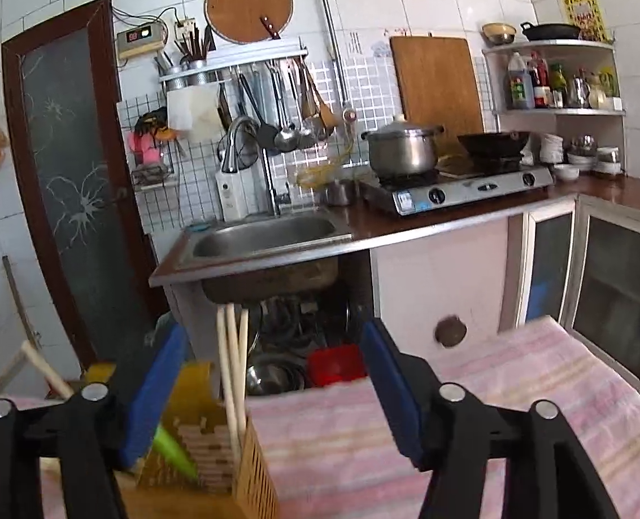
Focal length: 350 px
**The rack located at [234, 59] to the gas stove located at [468, 189], how far? Use a full sentence.**
In the real scene, the rack located at [234, 59] and the gas stove located at [468, 189] are separated by 987 millimeters, point to point.

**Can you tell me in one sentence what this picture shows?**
A gripper with blue-padded jaws reaches over a table with a striped pink cloth in a tiled kitchen, with a sink, a stove and hanging utensils in the background.

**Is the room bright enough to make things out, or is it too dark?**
It's bright enough to make out most things, though the space under the sink is dark.

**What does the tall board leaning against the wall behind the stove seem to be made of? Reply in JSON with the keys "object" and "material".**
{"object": "tall board behind the stove", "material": "wood"}

